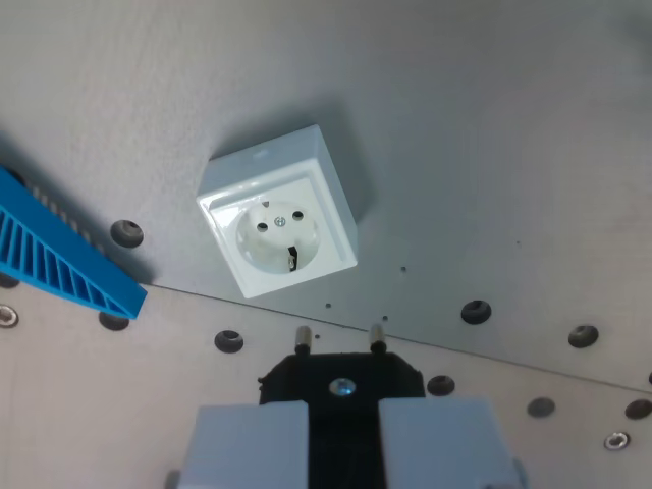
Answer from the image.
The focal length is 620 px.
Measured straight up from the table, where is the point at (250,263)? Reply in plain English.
It's 5.1 cm up.
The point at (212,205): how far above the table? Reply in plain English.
It's 4.9 cm up.
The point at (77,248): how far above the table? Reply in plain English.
Its height is 1.9 cm.
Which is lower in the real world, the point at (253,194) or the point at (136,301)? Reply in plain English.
The point at (136,301) is lower.
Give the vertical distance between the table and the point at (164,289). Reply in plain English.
It's 0.0 cm up.
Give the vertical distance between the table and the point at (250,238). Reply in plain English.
It's 4.1 cm up.
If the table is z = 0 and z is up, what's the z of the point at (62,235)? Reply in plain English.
It's 2.0 cm up.
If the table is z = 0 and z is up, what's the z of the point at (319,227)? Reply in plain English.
It's 5.0 cm up.
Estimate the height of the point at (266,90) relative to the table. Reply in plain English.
Its height is 0.0 cm.
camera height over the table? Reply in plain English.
It's 30.7 cm up.
